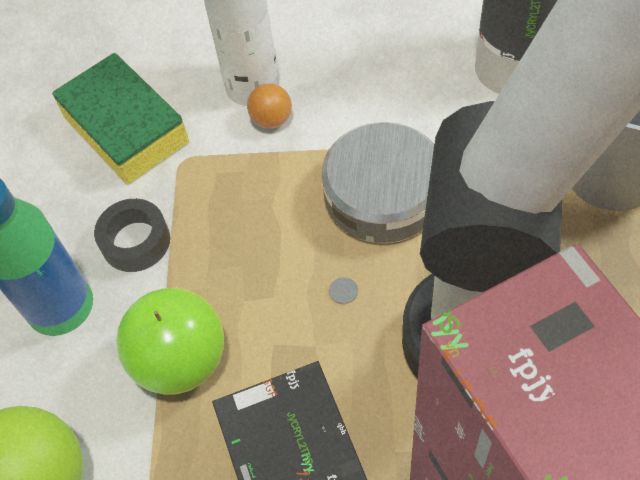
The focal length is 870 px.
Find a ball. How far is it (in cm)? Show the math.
Pixel: (269, 106)
Edge pixels: (249, 115), (289, 96)
Size in pixels = √((289 - 249)² + (115 - 96)²) = 44 px
Real size ≈ 3.3 cm
Distance = focal length × real size / size in pixels = 870 × 3.3 / 44 = 65.2 cm
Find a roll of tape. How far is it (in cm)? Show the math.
Pixel: (124, 218)
Edge pixels: (116, 202), (148, 267)
Size in pixels = √((148 - 116)² + (267 - 202)²) = 72 px
Real size ≈ 5.3 cm
Distance = focal length × real size / size in pixels = 870 × 5.3 / 72 = 64.0 cm
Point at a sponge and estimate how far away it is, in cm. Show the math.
Pixel: (121, 117)
Edge pixels: (81, 73), (162, 160)
Size in pixels = √((162 - 81)² + (160 - 73)²) = 119 px
Real size ≈ 9.5 cm
Distance = focal length × real size / size in pixels = 870 × 9.5 / 119 = 69.5 cm
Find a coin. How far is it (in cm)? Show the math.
Pixel: (343, 290)
Edge pixels: (329, 290), (357, 290)
Size in pixels = 357 - 329 = 28 px
Real size ≈ 1.9 cm
Distance = focal length × real size / size in pixels = 870 × 1.9 / 28 = 59.0 cm
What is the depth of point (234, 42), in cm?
61.6
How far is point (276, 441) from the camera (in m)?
0.455
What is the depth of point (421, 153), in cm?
59.8
